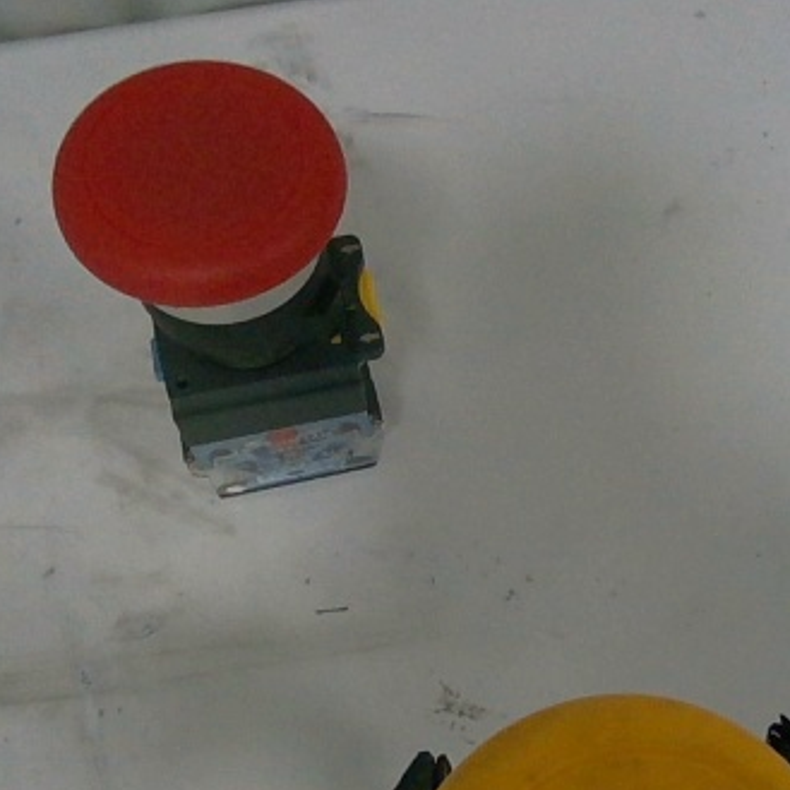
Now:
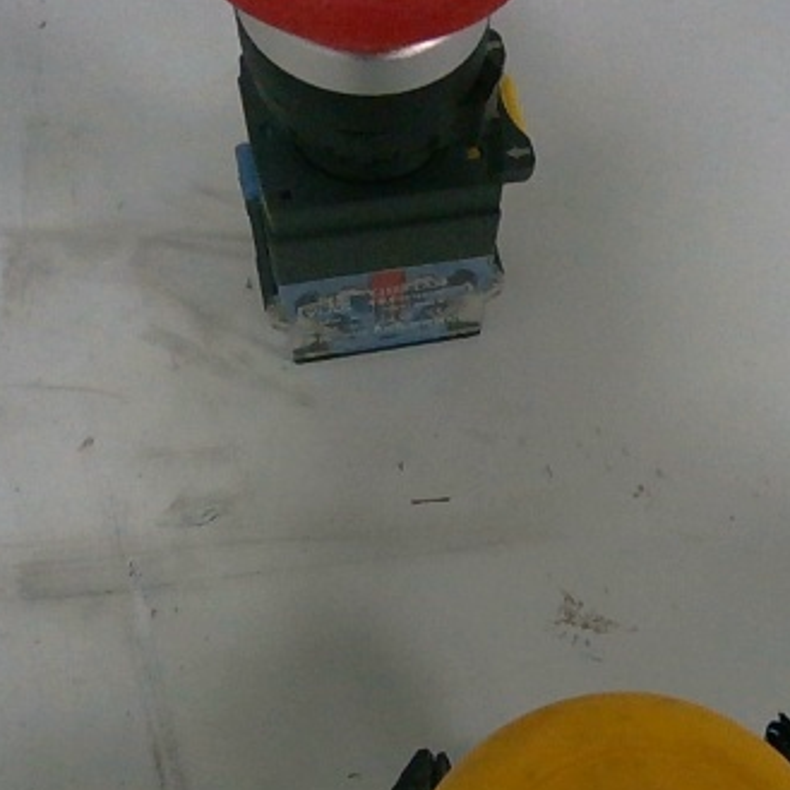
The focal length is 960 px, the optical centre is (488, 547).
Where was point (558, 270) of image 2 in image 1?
[445, 405]
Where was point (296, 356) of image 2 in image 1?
[221, 492]
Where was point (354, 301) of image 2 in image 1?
[258, 452]
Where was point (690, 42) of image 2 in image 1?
[564, 198]
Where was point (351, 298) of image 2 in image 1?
[255, 450]
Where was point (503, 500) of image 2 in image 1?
[394, 608]
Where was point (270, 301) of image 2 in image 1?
[187, 456]
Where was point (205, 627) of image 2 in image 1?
[143, 724]
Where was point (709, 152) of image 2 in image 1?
[579, 294]
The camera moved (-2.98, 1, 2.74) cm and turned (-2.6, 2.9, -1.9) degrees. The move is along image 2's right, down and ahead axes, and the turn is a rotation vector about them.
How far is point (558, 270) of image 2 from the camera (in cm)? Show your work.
Same point in image 1: (445, 405)
Lens distortion: small
Without the rotation = (445, 405) rotated by (2.6, -2.9, 1.9) degrees = (401, 357)
Disparity in x = 401 - 558 = -157 px
Pixels from centre = 401 - 488 = -87 px
Depth = (focal length · move right - pixels from centre · move ahead) / disparity = (960 · (-2.98) - (-87) · 2.74) / (-157) = (-2860.8 - (-238.38)) / (-157) = -2622.42 / (-157) = 16.7 cm
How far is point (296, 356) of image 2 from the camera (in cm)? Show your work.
Same point in image 1: (221, 492)
Lens distortion: small
Without the rotation = (221, 492) rotated by (2.6, -2.9, 1.9) degrees = (169, 437)
Disparity in x = 169 - 296 = -127 px
Pixels from centre = 169 - 488 = -319 px
Depth = (focal length · move right - pixels from centre · move ahead) / disparity = (960 · (-2.98) - (-319) · 2.74) / (-127) = (-2860.8 - (-874.06)) / (-127) = -1986.74 / (-127) = 15.6 cm
